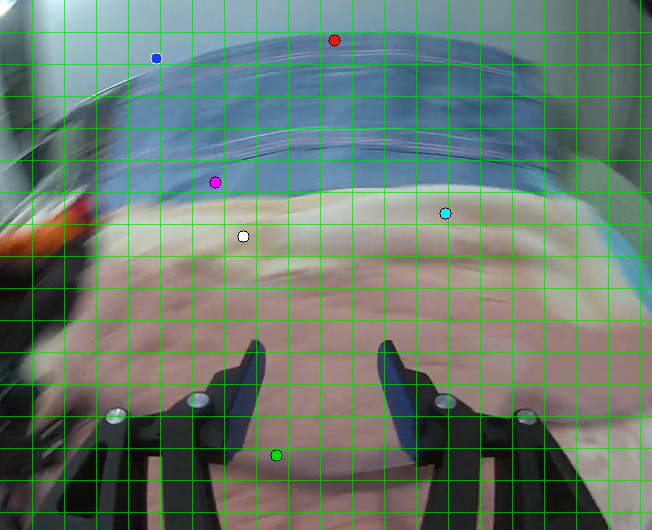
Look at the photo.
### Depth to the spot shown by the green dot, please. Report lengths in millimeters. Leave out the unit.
166

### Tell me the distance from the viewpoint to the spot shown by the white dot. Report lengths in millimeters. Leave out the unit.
438

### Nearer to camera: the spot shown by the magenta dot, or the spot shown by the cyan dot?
spot shown by the cyan dot

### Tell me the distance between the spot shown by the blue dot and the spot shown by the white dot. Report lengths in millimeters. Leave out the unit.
1028

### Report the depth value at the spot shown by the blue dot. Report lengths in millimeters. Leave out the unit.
791

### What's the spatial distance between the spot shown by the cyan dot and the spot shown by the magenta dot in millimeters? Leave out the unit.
591

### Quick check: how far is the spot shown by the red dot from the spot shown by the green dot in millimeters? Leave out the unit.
1008

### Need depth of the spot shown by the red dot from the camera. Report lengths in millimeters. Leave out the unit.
716

